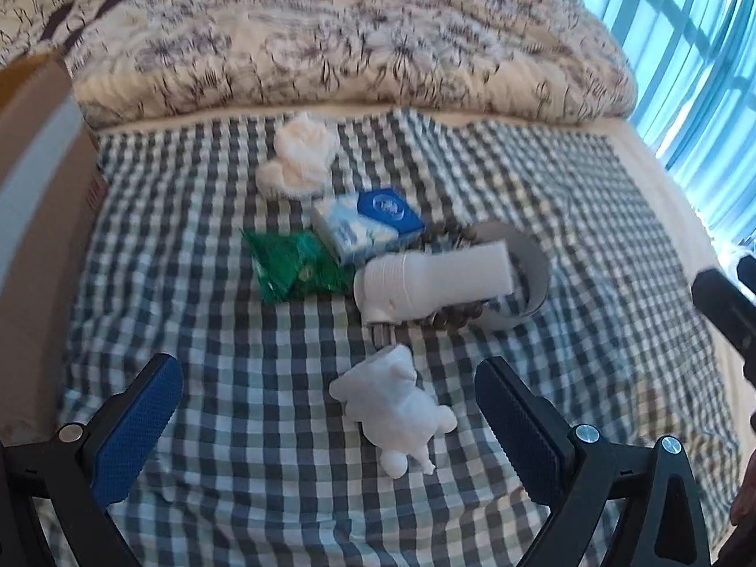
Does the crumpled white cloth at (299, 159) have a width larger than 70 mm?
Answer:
no
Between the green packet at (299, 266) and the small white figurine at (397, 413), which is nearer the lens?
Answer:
the small white figurine
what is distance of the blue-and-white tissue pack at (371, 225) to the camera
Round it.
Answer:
roughly 24 cm
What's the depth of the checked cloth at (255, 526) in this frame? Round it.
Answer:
roughly 14 cm
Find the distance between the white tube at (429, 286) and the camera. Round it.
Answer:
roughly 20 cm
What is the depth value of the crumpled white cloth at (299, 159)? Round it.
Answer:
roughly 26 cm
